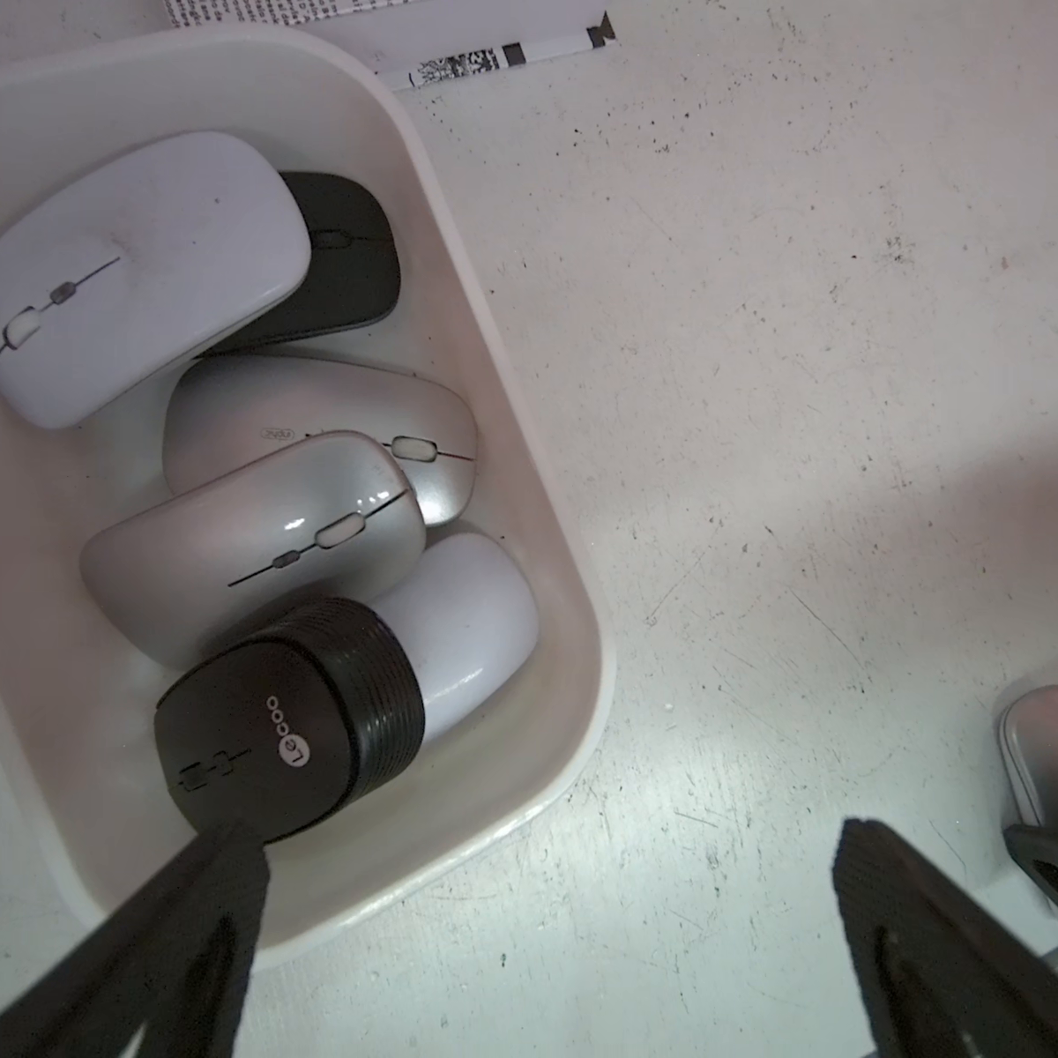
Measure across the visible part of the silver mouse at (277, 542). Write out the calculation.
Real size ≈ 11.2 cm
Edge pixels: (103, 611), (411, 490)
Size in pixels = √((411 - 103)² + (611 - 490)²) = 331 px
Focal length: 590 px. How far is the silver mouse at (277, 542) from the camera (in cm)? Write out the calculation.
Depth = focal length · real size / size in pixels = 590 · 11.2 / 331 = 20.0 cm
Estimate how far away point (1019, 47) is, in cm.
33.9
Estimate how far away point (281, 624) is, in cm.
18.9
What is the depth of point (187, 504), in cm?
19.9
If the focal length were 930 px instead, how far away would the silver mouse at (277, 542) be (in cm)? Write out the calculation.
Depth = focal length · real size / size in pixels = 930 · 11.2 / 331 = 31.5 cm
